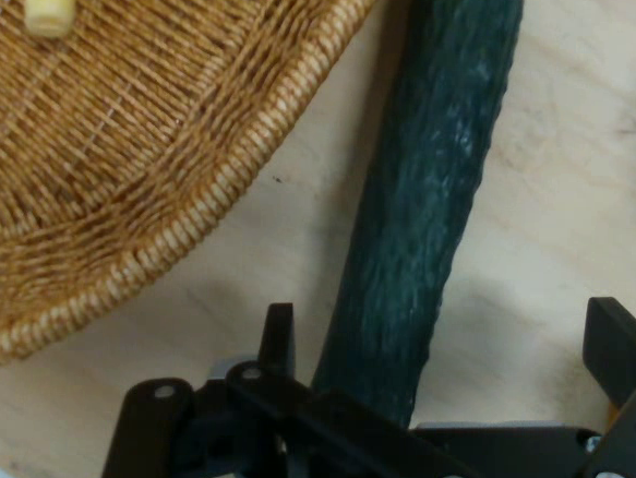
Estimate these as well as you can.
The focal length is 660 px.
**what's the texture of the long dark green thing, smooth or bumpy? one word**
bumpy

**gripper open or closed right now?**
it's open

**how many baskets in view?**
just one

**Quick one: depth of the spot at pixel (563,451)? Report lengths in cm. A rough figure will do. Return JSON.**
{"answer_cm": 11}

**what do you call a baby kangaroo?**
a joey

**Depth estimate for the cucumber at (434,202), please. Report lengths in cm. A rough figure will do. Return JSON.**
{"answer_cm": 21}

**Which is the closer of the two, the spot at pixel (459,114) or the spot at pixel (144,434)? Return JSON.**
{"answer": "spot at pixel (144,434)"}

